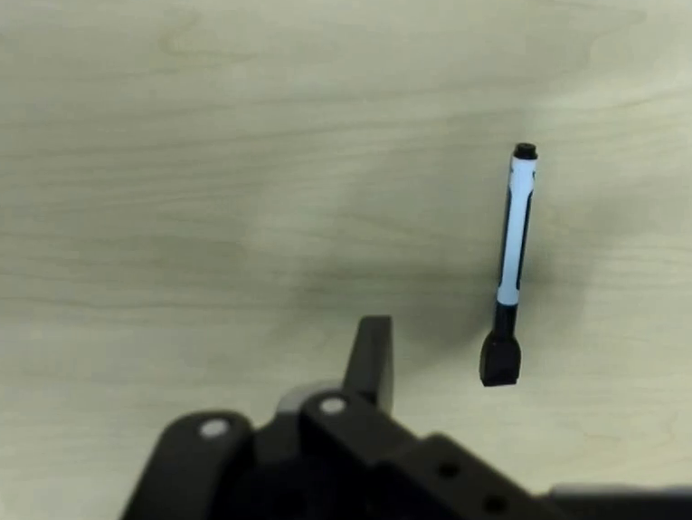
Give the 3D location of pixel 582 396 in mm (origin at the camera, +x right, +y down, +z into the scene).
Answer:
(133, 77, 359)

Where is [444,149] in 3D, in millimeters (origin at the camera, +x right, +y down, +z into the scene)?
(42, -47, 280)

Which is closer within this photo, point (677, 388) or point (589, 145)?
point (589, 145)

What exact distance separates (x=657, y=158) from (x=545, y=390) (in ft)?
0.453

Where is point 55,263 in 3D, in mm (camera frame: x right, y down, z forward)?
(-111, 1, 278)

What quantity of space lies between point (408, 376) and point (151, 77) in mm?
181

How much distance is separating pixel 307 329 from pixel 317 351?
14mm

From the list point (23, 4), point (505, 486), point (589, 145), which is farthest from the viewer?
point (589, 145)

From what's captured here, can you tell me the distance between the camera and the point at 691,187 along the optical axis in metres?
0.309

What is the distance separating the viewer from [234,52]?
25.3cm

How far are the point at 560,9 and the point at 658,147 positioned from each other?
3.36 inches

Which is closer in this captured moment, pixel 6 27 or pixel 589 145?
pixel 6 27

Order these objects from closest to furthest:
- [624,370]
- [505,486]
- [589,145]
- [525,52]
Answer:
[505,486] < [525,52] < [589,145] < [624,370]

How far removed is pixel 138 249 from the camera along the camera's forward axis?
0.281m

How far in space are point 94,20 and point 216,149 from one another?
58 mm

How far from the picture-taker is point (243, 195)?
0.906ft

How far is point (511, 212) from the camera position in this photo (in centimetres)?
28.7

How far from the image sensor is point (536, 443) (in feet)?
1.214

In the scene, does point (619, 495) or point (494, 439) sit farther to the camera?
point (494, 439)

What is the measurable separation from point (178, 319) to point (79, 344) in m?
0.040

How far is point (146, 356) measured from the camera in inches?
11.86

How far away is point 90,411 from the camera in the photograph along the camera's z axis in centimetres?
31.0

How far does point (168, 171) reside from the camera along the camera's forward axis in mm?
269
